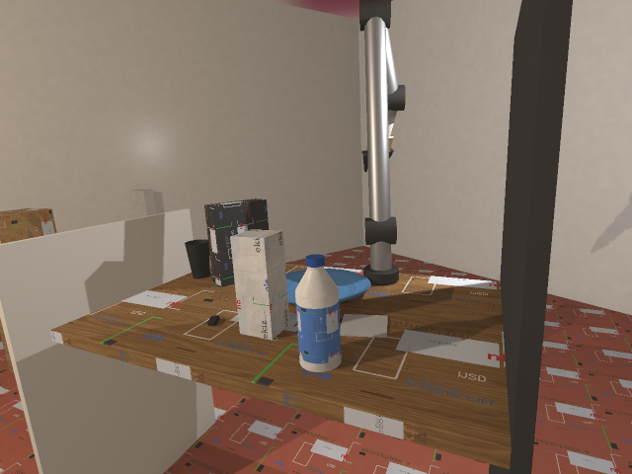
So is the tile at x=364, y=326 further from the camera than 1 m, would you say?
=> No
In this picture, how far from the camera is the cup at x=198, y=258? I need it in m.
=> About 1.059 m from the camera.
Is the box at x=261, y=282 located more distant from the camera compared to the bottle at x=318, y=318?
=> Yes
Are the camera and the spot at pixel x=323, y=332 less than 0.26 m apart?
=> No
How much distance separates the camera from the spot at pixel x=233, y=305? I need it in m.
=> It's about 0.861 m away.
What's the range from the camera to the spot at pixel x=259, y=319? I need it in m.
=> It's about 0.688 m away.
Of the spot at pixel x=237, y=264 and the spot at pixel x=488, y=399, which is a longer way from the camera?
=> Farther: the spot at pixel x=237, y=264
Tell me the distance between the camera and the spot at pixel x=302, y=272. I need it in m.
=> The camera is 1.028 m from the spot at pixel x=302, y=272.
